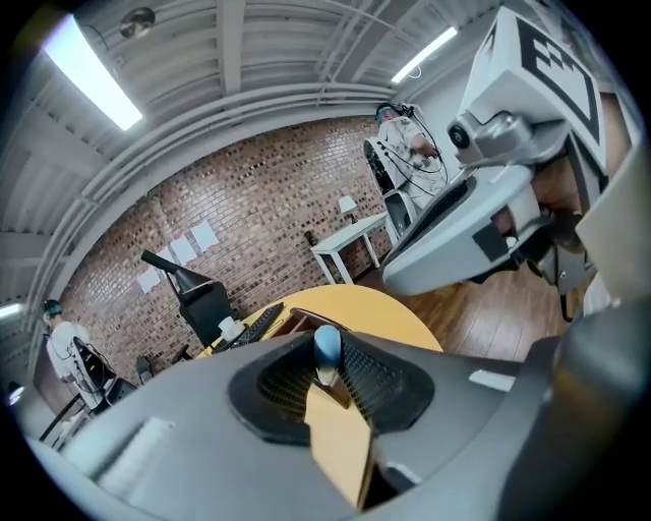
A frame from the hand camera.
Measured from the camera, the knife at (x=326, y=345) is 0.098 m away.
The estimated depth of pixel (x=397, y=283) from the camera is 0.095 m.
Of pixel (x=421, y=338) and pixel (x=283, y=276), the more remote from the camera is pixel (x=283, y=276).
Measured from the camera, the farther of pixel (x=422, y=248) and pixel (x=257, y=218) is pixel (x=257, y=218).
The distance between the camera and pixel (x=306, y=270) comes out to 1.907 m.
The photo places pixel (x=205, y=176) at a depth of 1.395 m.
